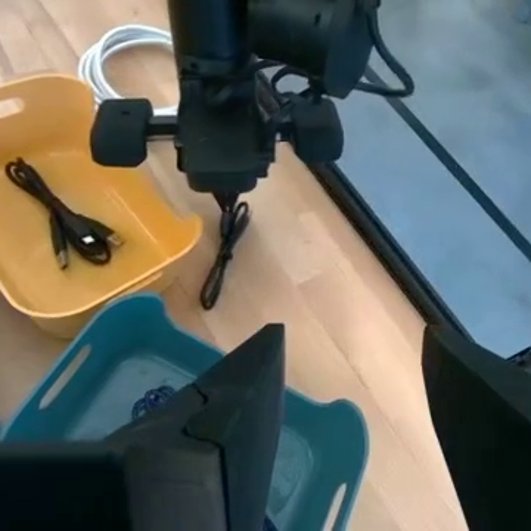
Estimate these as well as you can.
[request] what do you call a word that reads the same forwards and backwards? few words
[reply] It's a palindrome
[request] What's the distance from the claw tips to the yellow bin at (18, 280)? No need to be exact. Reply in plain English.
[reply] roughly 372 millimeters
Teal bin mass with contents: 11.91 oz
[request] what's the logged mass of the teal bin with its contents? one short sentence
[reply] The teal bin with its contents is logged at 11.91 oz.
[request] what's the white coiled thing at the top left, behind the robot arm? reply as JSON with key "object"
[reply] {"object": "cable"}
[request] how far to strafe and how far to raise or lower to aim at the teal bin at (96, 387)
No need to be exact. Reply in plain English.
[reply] I'd say 171 millimeters to the left and 154 millimeters down.
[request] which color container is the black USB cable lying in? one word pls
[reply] Yellow
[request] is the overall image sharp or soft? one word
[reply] Soft
